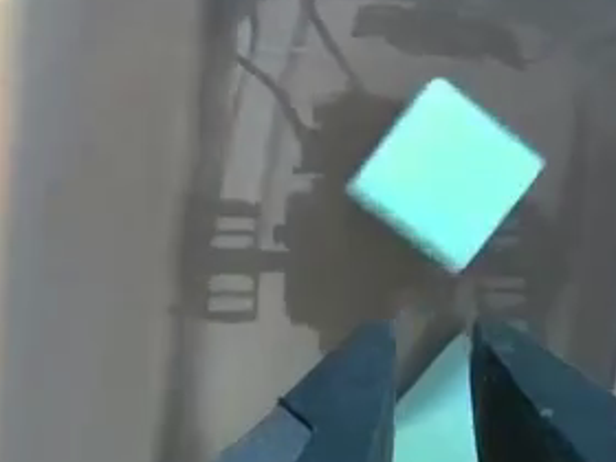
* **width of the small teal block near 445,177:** 32 mm
